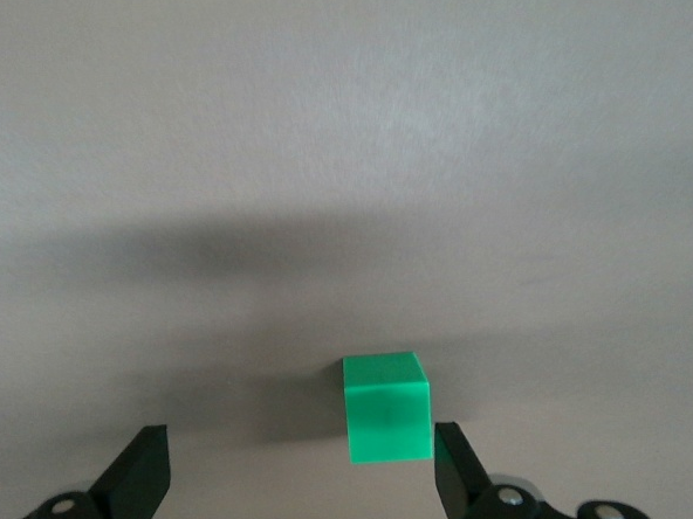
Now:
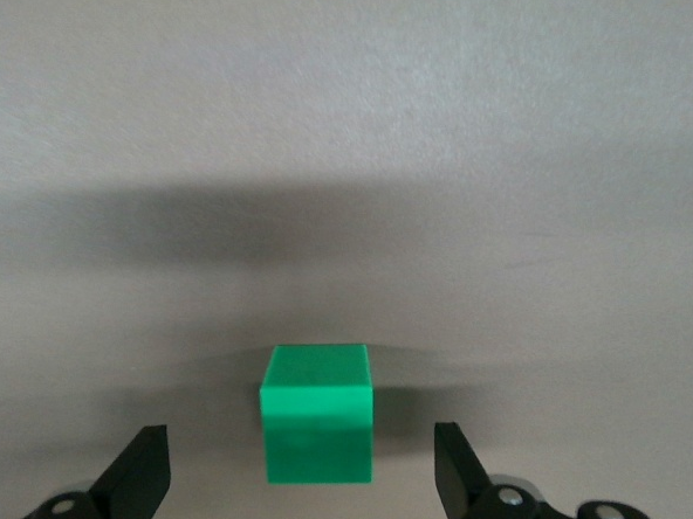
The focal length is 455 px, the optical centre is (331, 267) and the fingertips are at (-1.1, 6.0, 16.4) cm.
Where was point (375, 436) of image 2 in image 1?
[431, 419]
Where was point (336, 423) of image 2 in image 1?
[402, 411]
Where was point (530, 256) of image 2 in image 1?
[539, 272]
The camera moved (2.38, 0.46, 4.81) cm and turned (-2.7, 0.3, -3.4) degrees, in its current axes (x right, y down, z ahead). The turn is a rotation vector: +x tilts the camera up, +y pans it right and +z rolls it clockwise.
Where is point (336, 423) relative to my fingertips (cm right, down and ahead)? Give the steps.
Match in image 1: (402, 411)
Lens distortion: small
With the camera's turn undone = (402, 411) rotated by (2.7, -0.3, 3.4) degrees = (391, 391)
Shift in x = 391 - 336 = 55 px
Pixels from centre = 391 - 331 = 60 px
Depth = (focal length * move right - pixels from centre * move ahead) / shift = (455 * 2.38 - 60 * 4.81) / 55 = (1082.9 - 288.6) / 55 = 794.3 / 55 = 14.4 cm
Right of the camera = (x - centre x) * depth / focal length = (336 - 331) * 14.4 / 455 = 0.2 cm
Down from the camera = (y - centre y) * depth / focal length = (423 - 267) * 14.4 / 455 = 4.9 cm
Offset = (right, down, depth) - fingertips = (0.2, 4.9, 14.4) - (-1.1, 6.0, 16.4) = (1.3, -1.1, -2.0) cm
Between the fingers? maybe
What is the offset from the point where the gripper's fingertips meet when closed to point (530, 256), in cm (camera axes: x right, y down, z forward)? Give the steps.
Match in image 1: (539, 272)
Lens distortion: small
With the camera's turn undone = (539, 272) rotated by (2.7, -0.3, 3.4) degrees = (536, 263)
Shift in y = 263 - 256 = 7 px, too small to triangulate
Depth ≈ 15.9 cm
Right of the camera = (x - centre x) * depth / focal length = (530 - 331) * 15.9 / 455 = 7.0 cm
Down from the camera = (y - centre y) * depth / focal length = (256 - 267) * 15.9 / 455 = -0.4 cm
Offset = (right, down, depth) - fingertips = (7.0, -0.4, 15.9) - (-1.1, 6.0, 16.4) = (8.1, -6.4, -0.5) cm
Between the fingers? no
